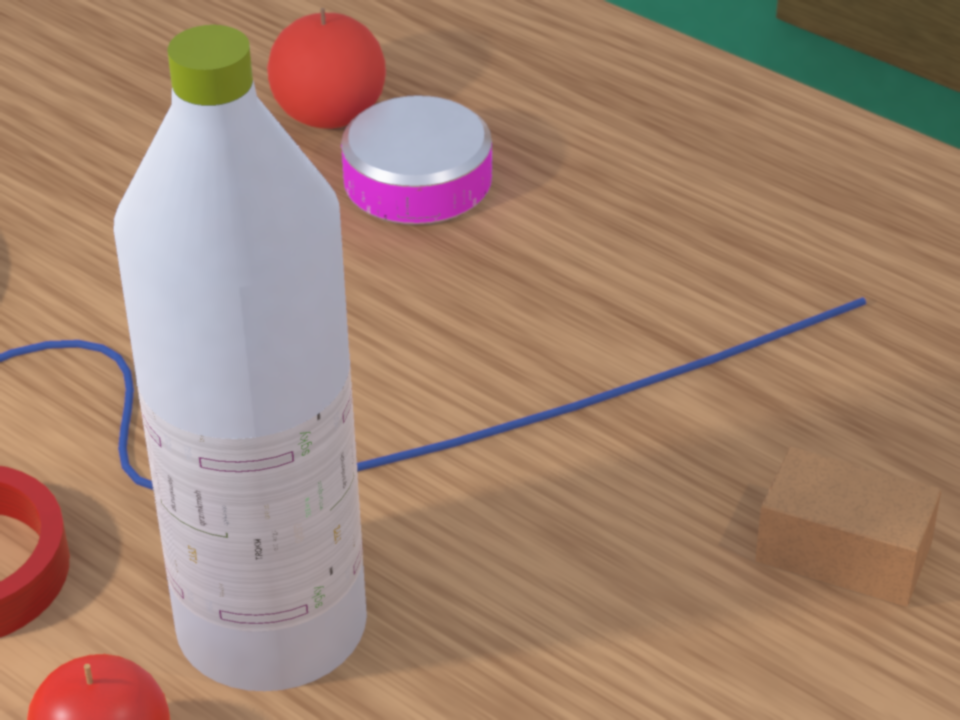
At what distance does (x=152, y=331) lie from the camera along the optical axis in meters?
0.84

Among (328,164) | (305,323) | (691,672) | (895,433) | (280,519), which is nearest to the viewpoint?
(305,323)

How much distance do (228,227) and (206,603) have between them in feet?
0.66

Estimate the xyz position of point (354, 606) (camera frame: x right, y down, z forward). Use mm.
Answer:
(-56, 110, 969)

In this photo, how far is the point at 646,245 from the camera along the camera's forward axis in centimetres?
120.3

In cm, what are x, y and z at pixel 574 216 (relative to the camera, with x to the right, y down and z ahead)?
(5.3, -8.1, 122.4)

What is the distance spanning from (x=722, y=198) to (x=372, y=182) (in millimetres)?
201

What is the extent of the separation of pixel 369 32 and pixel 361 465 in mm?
317

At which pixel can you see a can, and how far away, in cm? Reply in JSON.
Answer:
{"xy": [417, 160], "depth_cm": 120.6}

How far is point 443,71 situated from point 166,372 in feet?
1.73

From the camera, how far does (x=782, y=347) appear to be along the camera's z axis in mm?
1138

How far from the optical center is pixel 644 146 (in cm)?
127.4

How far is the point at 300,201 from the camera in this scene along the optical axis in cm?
82.2

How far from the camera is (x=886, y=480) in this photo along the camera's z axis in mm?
1008

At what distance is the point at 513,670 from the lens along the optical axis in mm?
973

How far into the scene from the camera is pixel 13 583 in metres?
0.98

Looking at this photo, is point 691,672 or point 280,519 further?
point 691,672

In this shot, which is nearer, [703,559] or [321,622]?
[321,622]
